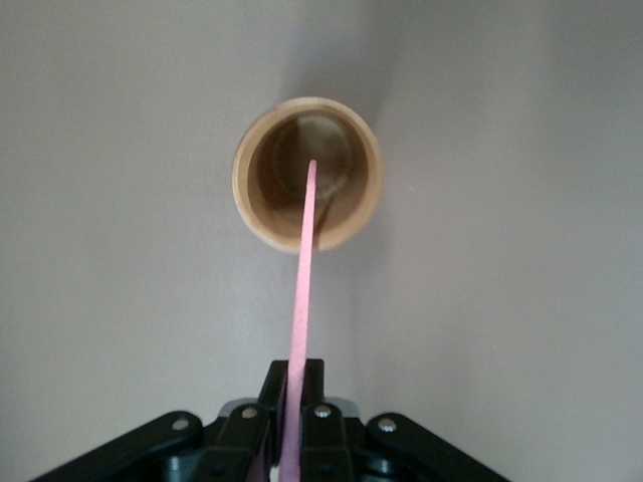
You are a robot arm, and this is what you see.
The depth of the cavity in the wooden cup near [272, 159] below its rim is 11.7cm.
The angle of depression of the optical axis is 73°.
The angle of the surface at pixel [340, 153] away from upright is 84°.
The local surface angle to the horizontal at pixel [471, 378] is 0°.
